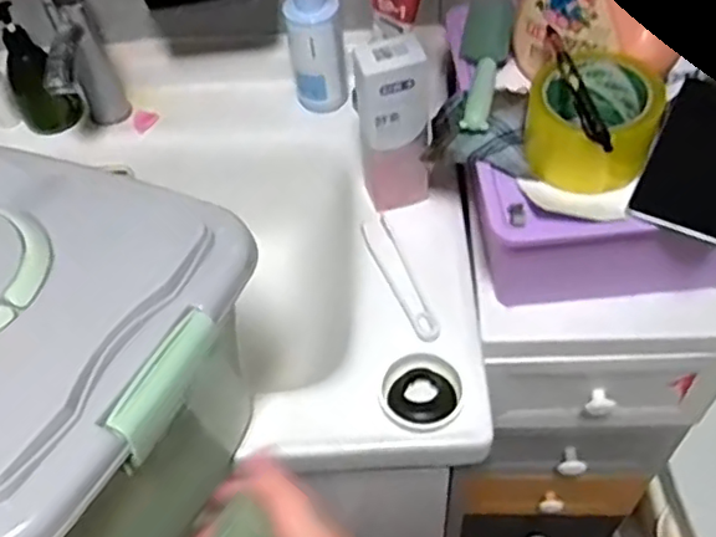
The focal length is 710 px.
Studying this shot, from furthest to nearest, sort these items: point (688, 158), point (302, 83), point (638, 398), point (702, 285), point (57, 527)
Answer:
1. point (302, 83)
2. point (638, 398)
3. point (702, 285)
4. point (688, 158)
5. point (57, 527)

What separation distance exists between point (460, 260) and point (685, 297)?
0.201 meters

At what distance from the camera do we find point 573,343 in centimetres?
62.5

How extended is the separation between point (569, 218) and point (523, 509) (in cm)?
55.4

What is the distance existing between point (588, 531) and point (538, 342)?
1.742ft

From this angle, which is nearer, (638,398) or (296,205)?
(638,398)

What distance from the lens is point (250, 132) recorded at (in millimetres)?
838

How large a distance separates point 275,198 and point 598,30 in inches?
16.19

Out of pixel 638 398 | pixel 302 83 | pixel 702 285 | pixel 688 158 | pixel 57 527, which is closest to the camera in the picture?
pixel 57 527

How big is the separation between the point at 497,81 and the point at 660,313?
25.1cm

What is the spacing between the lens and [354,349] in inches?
24.97

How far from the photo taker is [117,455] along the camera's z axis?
14.16 inches

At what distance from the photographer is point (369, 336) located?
0.637m

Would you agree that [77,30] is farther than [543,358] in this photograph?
Yes

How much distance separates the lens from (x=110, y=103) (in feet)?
2.694

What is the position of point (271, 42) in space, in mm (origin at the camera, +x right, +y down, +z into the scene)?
(-101, -265, 832)

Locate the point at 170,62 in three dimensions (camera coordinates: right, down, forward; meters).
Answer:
(-0.221, -0.243, 0.838)

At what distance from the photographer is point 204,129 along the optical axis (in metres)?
0.843

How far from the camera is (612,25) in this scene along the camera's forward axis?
56.2 cm

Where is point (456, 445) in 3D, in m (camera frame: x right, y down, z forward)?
(0.078, 0.139, 0.558)

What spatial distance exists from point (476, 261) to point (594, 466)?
13.29 inches

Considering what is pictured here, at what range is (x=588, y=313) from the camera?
2.059 feet

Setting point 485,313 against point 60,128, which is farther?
point 60,128
